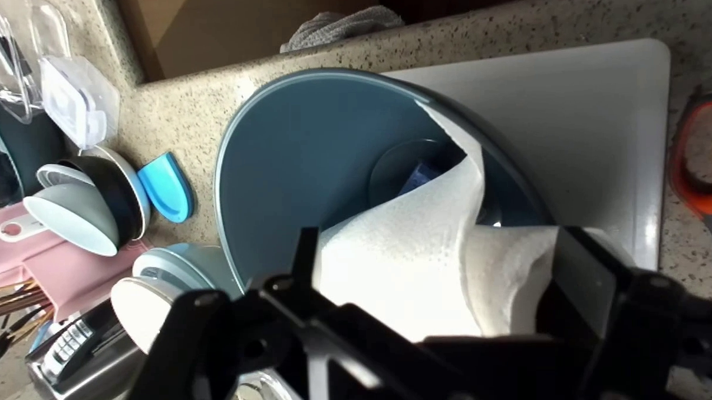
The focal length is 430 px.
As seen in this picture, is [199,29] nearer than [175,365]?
No

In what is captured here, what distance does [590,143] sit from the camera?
0.302m

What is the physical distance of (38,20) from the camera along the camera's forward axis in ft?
2.249

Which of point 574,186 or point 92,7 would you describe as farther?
point 92,7

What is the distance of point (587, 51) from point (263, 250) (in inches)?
11.80

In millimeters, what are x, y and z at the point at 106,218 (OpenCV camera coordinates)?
(-380, 28, 664)

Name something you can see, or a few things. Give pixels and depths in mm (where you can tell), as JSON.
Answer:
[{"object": "speckled counter", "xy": [181, 119], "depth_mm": 586}, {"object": "pink holder", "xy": [80, 273], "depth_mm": 736}, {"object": "white cutting board", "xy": [605, 137], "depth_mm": 295}, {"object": "dark electric kettle", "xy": [91, 366], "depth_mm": 636}, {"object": "loose sheet", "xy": [474, 157]}, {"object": "clear plastic box", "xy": [77, 101]}]

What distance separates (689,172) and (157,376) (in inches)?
12.76

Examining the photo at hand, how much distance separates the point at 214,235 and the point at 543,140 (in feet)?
1.644

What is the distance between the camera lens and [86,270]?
2.437 ft

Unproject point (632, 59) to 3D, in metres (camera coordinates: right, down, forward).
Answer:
(0.173, -0.088, 0.269)

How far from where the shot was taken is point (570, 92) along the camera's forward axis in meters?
0.297

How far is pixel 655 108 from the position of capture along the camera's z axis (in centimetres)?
27.1

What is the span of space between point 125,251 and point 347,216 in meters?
0.552

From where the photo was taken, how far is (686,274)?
30.6 cm

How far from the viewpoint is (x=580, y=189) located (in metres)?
0.318

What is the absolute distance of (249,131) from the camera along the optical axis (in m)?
0.323

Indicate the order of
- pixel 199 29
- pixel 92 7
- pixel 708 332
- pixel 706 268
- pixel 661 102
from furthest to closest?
pixel 199 29, pixel 92 7, pixel 706 268, pixel 661 102, pixel 708 332
